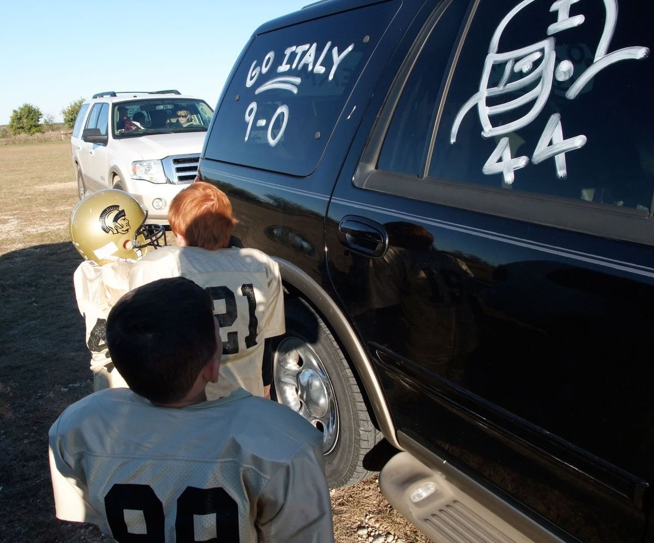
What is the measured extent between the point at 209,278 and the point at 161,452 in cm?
105

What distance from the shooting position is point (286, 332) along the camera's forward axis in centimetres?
267

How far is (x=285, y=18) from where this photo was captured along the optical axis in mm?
2869

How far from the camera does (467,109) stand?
5.80 ft

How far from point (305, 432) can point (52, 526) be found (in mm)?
2048

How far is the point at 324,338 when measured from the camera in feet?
7.83

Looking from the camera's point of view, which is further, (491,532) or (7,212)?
(7,212)

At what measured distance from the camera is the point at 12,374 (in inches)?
155

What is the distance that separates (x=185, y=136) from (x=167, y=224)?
56.2 inches

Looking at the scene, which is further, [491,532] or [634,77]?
[491,532]

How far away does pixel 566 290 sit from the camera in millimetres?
1345

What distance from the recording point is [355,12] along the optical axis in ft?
7.84

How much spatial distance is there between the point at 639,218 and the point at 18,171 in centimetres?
2343

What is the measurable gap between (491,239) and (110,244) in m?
1.78

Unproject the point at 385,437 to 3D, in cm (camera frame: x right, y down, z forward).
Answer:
(23, 66, 215)

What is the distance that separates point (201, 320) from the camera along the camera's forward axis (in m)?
1.21

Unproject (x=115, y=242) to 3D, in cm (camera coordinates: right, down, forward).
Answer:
(-100, -14, 254)

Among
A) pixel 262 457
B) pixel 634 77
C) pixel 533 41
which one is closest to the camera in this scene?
pixel 262 457

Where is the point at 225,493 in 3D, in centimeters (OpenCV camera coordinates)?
(-21, 46, 111)

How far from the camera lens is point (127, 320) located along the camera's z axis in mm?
1182

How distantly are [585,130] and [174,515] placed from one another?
138cm

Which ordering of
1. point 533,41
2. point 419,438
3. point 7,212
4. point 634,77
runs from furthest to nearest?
point 7,212, point 419,438, point 533,41, point 634,77
